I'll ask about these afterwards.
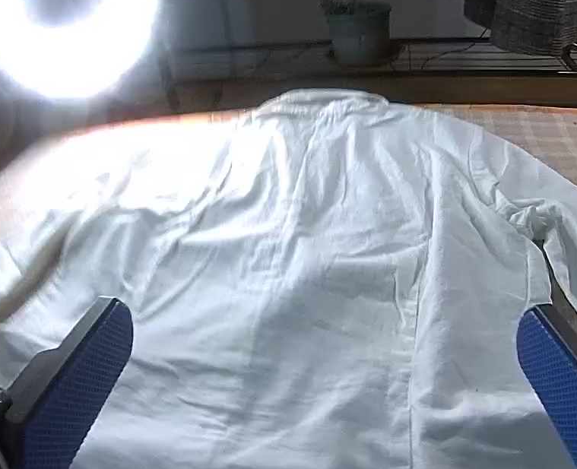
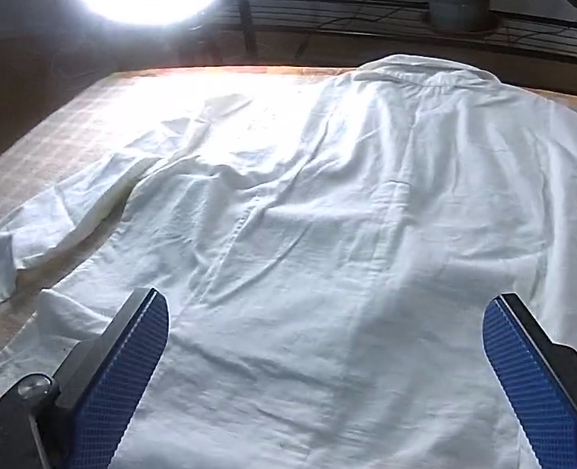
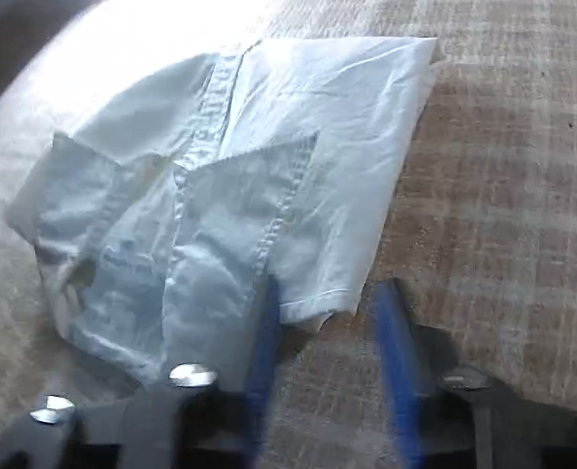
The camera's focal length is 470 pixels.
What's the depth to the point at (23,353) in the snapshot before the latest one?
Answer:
Approximately 10.5 inches.
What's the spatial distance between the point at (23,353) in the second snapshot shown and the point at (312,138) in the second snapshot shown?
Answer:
Best guess: 11.1 inches.
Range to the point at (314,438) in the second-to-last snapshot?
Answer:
The depth is 8.2 inches.
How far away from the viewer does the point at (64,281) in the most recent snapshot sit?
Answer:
10.7 inches from the camera.
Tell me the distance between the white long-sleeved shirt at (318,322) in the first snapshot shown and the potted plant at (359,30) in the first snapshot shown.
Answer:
Somewhere around 26.2 inches.
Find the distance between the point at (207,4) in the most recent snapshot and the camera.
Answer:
16.4 inches from the camera.
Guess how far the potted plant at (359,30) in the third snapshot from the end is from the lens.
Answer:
Roughly 30.9 inches.
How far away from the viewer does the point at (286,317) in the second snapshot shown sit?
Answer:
I'd say 10.4 inches.
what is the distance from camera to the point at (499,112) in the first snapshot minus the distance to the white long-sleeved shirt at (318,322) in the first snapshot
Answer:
Looks like 6.1 inches.
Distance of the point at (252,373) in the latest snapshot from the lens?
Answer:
It's about 3.4 inches away.
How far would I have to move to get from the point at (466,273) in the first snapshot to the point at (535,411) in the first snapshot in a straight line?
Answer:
Roughly 4.3 inches in a straight line.
